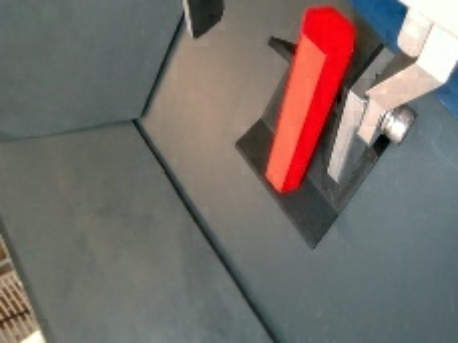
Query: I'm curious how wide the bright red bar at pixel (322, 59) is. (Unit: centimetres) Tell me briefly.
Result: The bright red bar at pixel (322, 59) measures 3.6 centimetres across.
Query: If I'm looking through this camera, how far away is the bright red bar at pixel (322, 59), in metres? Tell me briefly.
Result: In camera coordinates, the bright red bar at pixel (322, 59) has a depth of 0.209 metres.
